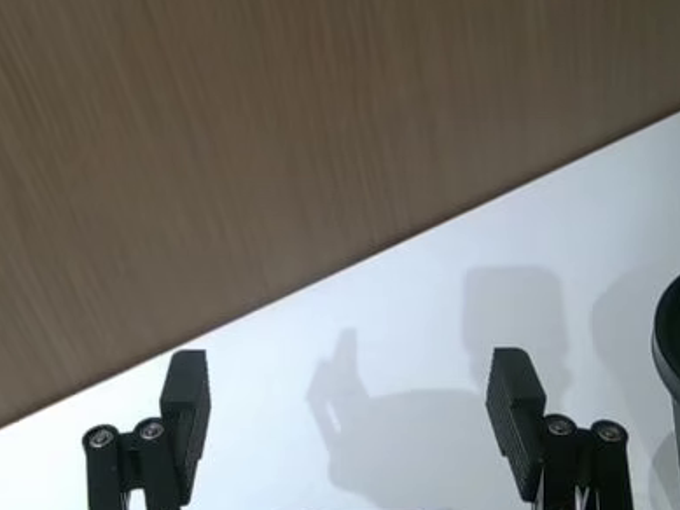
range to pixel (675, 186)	44 centimeters
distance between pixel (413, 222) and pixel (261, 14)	17 centimeters
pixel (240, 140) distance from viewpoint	38 centimeters
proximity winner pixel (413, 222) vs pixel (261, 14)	pixel (261, 14)
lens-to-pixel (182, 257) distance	39 centimeters
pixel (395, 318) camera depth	39 centimeters
